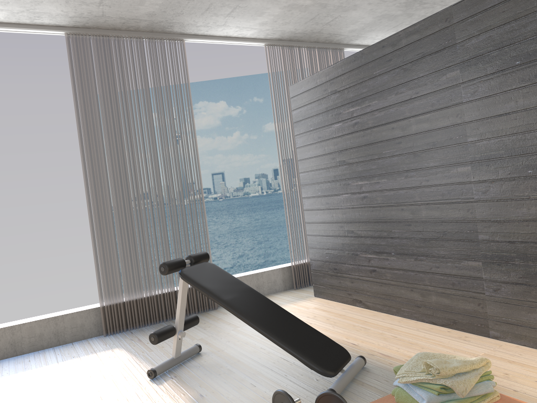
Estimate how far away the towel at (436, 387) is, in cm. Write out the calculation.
Edge pixels: (395, 373), (493, 379)
Actual span ≈ 48.7 cm
Span in pixels = √((493 - 395)² + (379 - 373)²) = 98 px
Focal length ≈ 470 px
Depth = focal length · actual span / span in pixels = 470 · 48.7 / 98 = 233.6 cm
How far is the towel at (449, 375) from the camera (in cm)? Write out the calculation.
Edge pixels: (398, 370), (479, 377)
Actual span ≈ 39.8 cm
Span in pixels = √((479 - 398)² + (377 - 370)²) = 81 px
Depth = focal length · actual span / span in pixels = 470 · 39.8 / 81 = 230.9 cm
